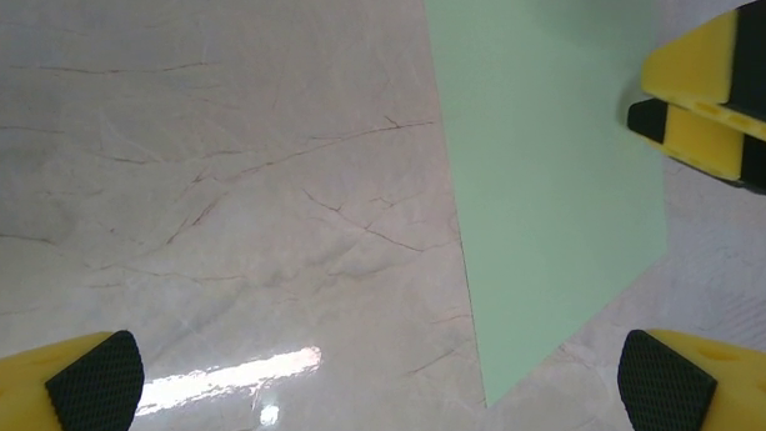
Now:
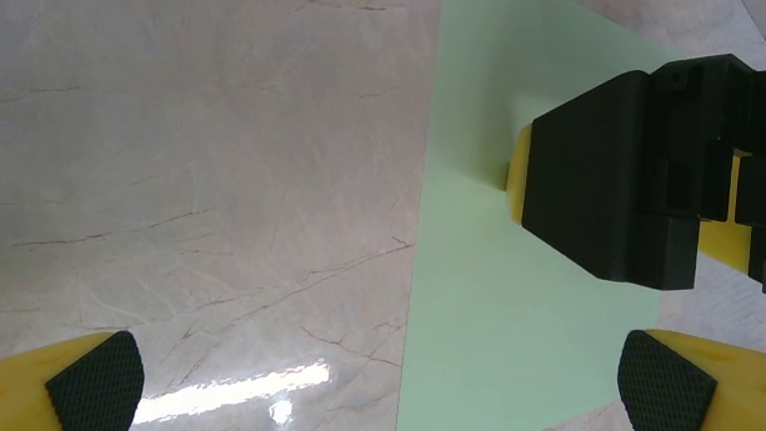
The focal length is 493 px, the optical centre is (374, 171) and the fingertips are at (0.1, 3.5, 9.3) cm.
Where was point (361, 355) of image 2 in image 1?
[358, 225]
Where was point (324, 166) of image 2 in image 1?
[321, 38]
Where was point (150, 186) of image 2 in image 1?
[163, 32]
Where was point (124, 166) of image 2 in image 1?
[139, 9]
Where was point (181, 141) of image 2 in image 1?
out of view
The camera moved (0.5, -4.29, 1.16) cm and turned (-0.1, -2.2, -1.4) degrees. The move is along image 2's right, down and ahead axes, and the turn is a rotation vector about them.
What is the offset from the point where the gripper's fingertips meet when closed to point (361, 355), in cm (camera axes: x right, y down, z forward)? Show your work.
Match in image 1: (358, 225)
Lens distortion: small
With the camera's turn undone = (358, 225) rotated by (0.1, 2.2, 1.4) degrees = (376, 224)
Parallax in y = 224 - 355 = -131 px
Pixels from centre = 224 - 171 = 53 px
Depth = (focal length * move down - pixels from centre * move ahead) / parallax = (493 * (-4.29) - 53 * 1.16) / (-131) = (-2114.97 - 61.48) / (-131) = -2176.45 / (-131) = 16.6 cm
Right of the camera = (x - centre x) * depth / focal length = (361 - 374) * 16.6 / 493 = -0.4 cm
Down from the camera = (y - centre y) * depth / focal length = (355 - 171) * 16.6 / 493 = 6.2 cm
From the fingertips = (right, down, depth) - fingertips = (-0.4, 6.2, 16.6) - (0.1, 3.5, 9.3) = (-0.5, 2.7, 7.3) cm
Between the fingers? no
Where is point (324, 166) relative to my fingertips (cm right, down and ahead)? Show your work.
Match in image 1: (321, 38)
Lens distortion: small
With the camera's turn undone = (321, 38) rotated by (0.1, 2.2, 1.4) degrees = (343, 36)
Parallax in y = 36 - 166 = -130 px
Pixels from centre = 36 - 171 = -135 px
Depth = (focal length * move down - pixels from centre * move ahead) / parallax = (493 * (-4.29) - (-135) * 1.16) / (-130) = (-2114.97 - (-156.6)) / (-130) = -1958.37 / (-130) = 15.1 cm
Right of the camera = (x - centre x) * depth / focal length = (324 - 374) * 15.1 / 493 = -1.5 cm
Down from the camera = (y - centre y) * depth / focal length = (166 - 171) * 15.1 / 493 = -0.2 cm
From the fingertips = (right, down, depth) - fingertips = (-1.5, -0.2, 15.1) - (0.1, 3.5, 9.3) = (-1.6, -3.7, 5.8) cm
Between the fingers? no
